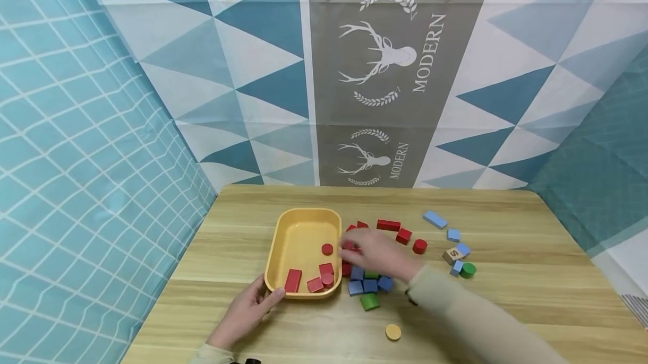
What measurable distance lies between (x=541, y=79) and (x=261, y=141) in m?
0.66

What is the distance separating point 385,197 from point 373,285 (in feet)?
1.00

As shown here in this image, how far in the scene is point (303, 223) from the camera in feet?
2.14

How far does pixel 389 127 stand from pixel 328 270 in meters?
0.42

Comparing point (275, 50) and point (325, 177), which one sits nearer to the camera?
point (275, 50)

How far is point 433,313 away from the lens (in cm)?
38.7

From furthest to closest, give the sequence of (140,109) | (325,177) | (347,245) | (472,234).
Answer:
(325,177) > (472,234) > (140,109) > (347,245)

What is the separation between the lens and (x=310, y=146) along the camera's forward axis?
0.69m

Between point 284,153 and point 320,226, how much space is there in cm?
24.9

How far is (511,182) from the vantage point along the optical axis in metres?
0.73

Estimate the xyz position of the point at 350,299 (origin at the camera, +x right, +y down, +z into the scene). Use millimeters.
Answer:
(58, 286, 536)

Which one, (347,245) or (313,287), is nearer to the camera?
(347,245)

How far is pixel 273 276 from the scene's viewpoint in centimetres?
56.5

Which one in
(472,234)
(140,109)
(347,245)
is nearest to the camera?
(347,245)

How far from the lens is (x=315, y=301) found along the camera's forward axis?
0.54 meters

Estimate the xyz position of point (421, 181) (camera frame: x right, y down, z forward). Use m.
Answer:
(0.299, -0.002, 0.750)

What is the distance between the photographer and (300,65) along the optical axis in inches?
20.54

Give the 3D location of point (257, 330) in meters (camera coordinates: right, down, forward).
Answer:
(-0.133, 0.328, 0.492)

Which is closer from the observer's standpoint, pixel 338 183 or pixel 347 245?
pixel 347 245

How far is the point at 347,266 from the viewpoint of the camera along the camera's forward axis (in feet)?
1.92

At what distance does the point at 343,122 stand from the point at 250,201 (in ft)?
1.29

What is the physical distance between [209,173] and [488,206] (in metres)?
0.85

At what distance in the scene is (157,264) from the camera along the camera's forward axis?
1.913 feet
